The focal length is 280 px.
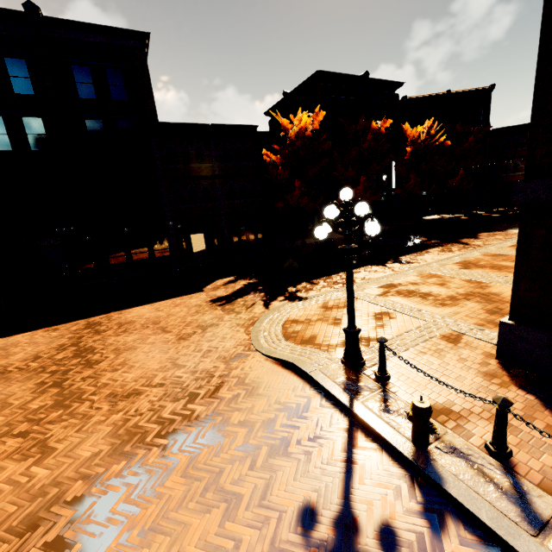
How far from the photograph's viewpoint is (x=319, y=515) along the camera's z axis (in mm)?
3350

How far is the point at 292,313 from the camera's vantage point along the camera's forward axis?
946cm

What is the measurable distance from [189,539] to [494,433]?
4.09 m

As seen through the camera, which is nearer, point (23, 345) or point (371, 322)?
point (371, 322)

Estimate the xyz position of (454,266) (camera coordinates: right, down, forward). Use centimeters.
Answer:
(822, -46, 1267)

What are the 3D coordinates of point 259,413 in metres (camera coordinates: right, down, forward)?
(-0.31, 2.54, 5.11)

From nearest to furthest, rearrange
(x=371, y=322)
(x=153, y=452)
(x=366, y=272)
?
(x=153, y=452)
(x=371, y=322)
(x=366, y=272)

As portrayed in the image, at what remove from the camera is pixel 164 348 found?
26.5ft

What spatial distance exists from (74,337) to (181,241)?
40.2ft

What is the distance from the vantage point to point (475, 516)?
3047mm

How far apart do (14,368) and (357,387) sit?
9337 mm

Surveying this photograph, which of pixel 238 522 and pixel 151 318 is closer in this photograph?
pixel 238 522

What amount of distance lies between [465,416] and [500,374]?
5.16ft

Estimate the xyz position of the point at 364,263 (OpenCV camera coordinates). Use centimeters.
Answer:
(497, -70, 1551)

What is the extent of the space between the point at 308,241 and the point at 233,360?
19.3m

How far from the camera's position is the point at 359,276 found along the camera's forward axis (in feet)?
43.1

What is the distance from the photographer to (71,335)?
9805mm

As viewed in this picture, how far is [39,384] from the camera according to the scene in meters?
6.89

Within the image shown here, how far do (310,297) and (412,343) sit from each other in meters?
4.54

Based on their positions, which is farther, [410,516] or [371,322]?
[371,322]

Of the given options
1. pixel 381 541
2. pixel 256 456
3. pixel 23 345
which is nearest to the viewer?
pixel 381 541

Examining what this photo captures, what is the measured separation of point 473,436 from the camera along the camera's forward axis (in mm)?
4039

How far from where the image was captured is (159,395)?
19.5 feet
